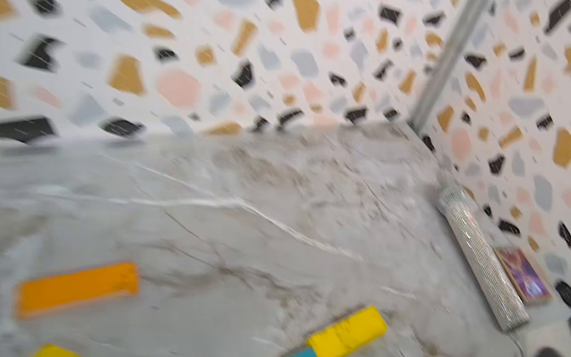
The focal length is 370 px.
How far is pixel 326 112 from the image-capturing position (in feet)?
2.237

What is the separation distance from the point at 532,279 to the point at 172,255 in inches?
19.27

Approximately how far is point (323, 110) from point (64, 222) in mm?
409

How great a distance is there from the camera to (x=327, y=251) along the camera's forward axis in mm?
475

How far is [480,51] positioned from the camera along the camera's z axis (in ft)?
2.064

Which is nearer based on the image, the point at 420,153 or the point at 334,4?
the point at 334,4

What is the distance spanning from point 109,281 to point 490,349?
42.7 cm

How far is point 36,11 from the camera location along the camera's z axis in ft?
1.411

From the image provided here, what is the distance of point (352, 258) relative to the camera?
18.75 inches

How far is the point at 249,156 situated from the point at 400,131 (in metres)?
0.323

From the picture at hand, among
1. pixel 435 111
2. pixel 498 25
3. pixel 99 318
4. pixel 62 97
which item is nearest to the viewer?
pixel 99 318

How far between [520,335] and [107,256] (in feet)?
1.634

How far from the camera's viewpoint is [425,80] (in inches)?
28.78

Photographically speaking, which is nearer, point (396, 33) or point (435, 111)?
point (396, 33)

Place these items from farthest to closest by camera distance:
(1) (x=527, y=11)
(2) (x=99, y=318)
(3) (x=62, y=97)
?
1. (1) (x=527, y=11)
2. (3) (x=62, y=97)
3. (2) (x=99, y=318)

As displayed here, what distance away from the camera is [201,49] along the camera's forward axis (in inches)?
20.43

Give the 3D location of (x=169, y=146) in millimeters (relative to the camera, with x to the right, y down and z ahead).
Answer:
(-148, -42, 544)

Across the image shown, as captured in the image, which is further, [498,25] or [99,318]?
[498,25]

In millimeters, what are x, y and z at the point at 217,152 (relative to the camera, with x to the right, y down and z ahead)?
(-89, -34, 555)

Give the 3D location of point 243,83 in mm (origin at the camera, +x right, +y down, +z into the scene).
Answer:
(-56, -134, 577)

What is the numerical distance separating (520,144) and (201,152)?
1.740ft

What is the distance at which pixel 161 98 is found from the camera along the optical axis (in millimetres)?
547

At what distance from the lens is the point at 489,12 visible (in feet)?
1.967
